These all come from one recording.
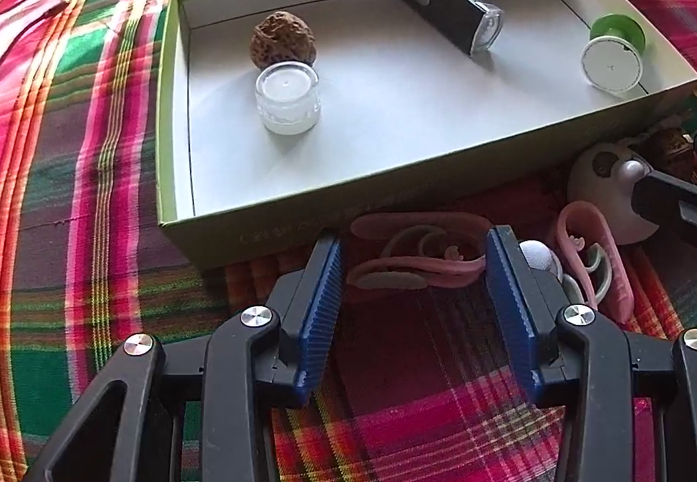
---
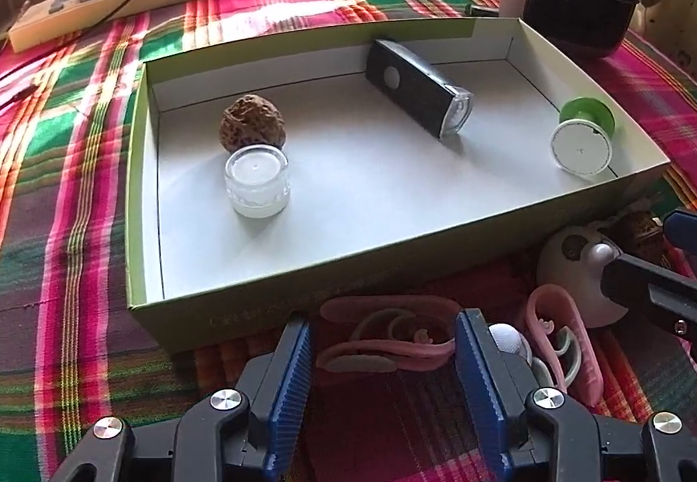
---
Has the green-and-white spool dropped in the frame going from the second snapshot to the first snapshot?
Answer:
No
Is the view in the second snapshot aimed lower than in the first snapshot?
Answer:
No
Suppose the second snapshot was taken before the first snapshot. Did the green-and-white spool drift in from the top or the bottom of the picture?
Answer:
The bottom
